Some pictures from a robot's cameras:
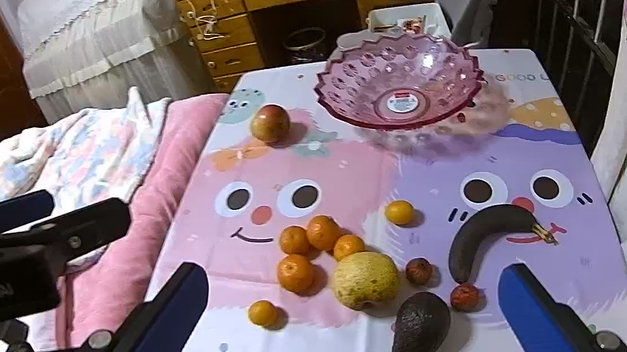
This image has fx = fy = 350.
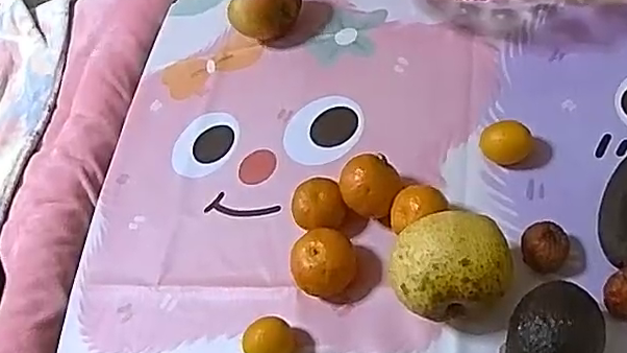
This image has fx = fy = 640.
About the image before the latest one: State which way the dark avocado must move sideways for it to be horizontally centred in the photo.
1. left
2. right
1.
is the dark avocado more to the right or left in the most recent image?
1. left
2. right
2.
